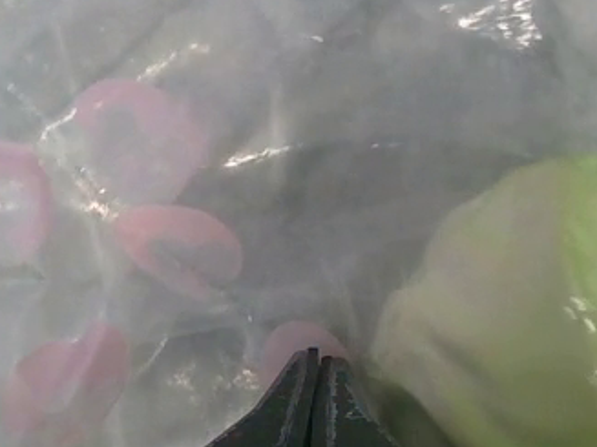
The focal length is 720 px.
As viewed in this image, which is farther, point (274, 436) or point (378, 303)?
point (378, 303)

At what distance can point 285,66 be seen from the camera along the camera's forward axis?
161mm

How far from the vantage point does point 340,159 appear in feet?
0.54

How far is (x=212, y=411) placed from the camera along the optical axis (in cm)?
17.5

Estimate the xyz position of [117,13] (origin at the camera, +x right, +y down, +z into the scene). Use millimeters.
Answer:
(-38, -44, 159)

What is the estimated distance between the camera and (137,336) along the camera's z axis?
0.570 ft

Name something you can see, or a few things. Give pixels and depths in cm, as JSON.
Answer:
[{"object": "zip-top bag", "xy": [42, 119], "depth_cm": 16.4}]

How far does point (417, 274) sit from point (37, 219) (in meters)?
0.09

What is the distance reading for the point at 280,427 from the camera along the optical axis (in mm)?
99

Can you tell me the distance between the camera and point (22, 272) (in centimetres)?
17.1

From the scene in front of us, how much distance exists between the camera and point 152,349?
0.17 meters

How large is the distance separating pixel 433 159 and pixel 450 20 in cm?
3.0

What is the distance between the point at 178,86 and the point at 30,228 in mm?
48

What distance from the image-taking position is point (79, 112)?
163mm

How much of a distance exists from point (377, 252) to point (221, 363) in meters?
0.05

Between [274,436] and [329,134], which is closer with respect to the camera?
[274,436]

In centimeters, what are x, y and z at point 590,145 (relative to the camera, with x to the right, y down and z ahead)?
(6.8, -1.8, 16.3)
